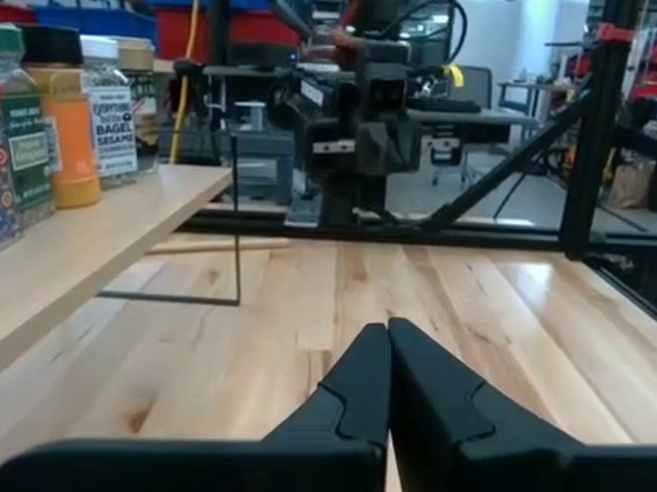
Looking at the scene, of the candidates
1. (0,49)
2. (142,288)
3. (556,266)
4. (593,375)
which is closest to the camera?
(0,49)

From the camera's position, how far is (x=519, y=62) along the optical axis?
4.512 m

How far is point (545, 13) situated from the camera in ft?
14.412

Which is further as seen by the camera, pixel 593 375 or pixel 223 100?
pixel 223 100

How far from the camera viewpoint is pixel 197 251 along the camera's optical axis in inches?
25.24

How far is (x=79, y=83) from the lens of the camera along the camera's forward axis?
0.328 meters

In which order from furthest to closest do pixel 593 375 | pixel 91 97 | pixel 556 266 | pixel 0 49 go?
pixel 556 266 > pixel 593 375 > pixel 91 97 > pixel 0 49

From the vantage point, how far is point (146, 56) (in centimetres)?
42.7

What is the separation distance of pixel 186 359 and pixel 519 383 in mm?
279

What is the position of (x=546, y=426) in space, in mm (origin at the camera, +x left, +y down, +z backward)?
(-27, 22, -60)

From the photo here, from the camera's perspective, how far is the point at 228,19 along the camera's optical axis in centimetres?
139.5

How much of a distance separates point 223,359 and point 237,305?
9.6 cm

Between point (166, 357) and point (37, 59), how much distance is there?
0.779 feet

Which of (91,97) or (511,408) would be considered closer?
(511,408)

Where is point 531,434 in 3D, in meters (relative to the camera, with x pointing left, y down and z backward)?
(-0.024, 0.022, -0.058)

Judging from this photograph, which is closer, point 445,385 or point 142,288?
point 445,385

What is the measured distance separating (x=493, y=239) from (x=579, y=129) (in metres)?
0.211

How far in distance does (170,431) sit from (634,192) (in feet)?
16.307

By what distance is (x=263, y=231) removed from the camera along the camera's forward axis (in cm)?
73.3

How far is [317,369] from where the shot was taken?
414 millimetres

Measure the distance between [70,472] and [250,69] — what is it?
1.487 metres

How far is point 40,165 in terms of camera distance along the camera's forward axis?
30.6cm

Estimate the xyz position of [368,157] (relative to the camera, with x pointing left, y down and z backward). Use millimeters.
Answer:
(-45, -98, -556)
